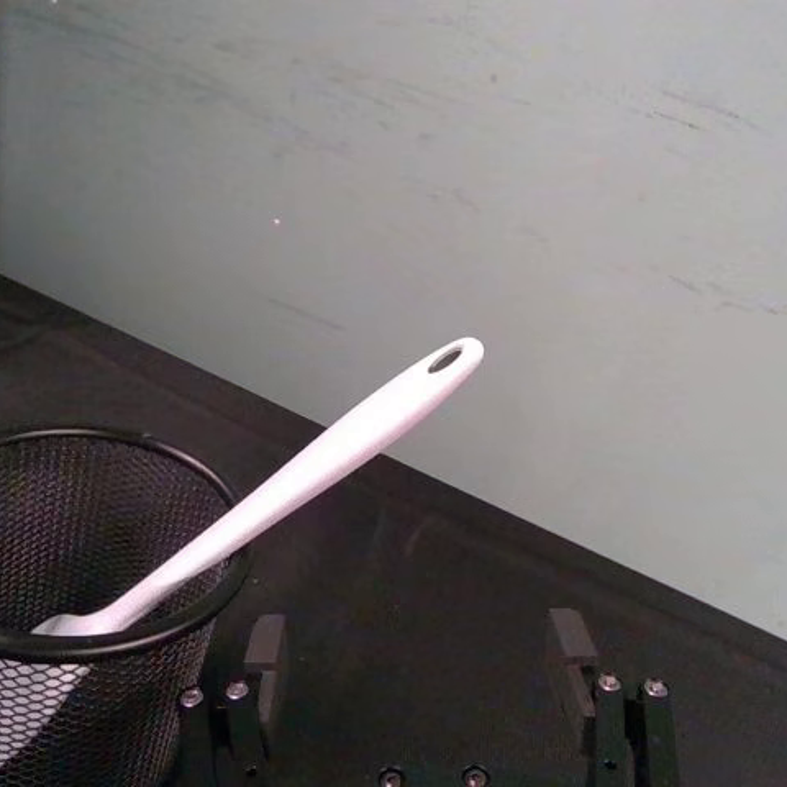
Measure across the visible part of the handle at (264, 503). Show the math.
Physical size ≈ 12.9 cm
Endpoints: (102, 620), (482, 346)
Apparent size = sqrt((482 - 102)^2 + (620 - 346)^2) = 468 px
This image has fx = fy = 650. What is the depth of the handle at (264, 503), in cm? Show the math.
Distance = focal length * physical size / apparent size = 650 * 12.9 / 468 = 17.9 cm
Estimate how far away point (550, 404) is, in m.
0.71
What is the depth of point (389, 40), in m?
0.63
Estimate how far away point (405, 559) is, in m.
0.36
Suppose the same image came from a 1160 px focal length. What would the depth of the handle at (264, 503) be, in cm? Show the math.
Distance = focal length * physical size / apparent size = 1160 * 12.9 / 468 = 32.0 cm
